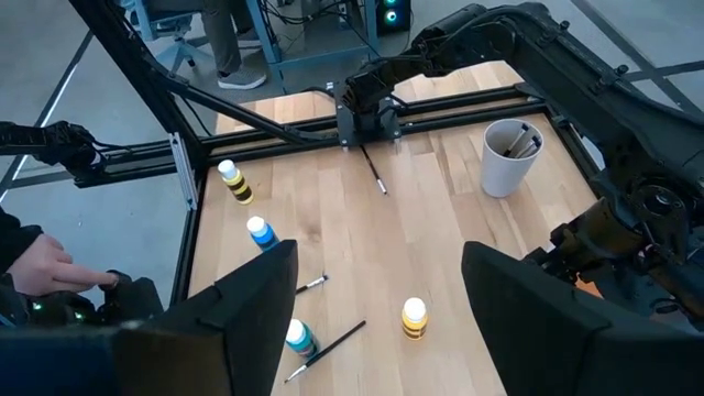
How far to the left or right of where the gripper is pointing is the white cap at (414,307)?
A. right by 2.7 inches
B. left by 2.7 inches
A
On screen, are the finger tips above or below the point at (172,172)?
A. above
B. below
B
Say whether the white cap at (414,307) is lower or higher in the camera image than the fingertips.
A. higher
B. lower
B
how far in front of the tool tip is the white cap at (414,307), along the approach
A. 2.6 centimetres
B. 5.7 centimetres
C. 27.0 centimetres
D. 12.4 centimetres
C
